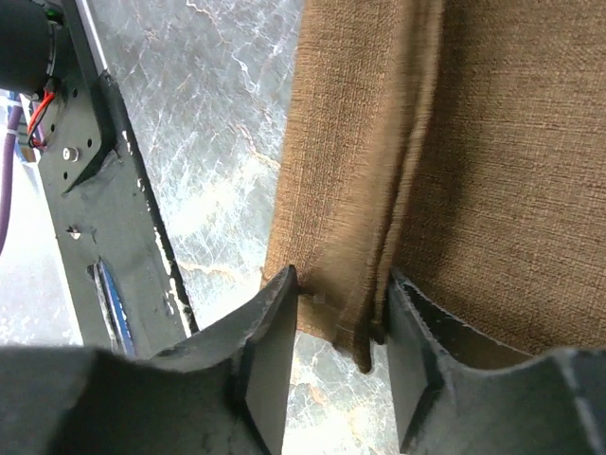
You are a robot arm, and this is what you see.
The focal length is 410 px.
Which direction, left or right, aligns the end effector with the plain brown soft-cloth napkin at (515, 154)? Answer in a sentence.
=> To line up with the plain brown soft-cloth napkin, the gripper must shift right.
how far ahead of the gripper tips is the plain brown soft-cloth napkin along its axis
Answer in a sentence.
=> In the pointing direction, the distance still to close between the jaws and the plain brown soft-cloth napkin is 1.4 centimeters.
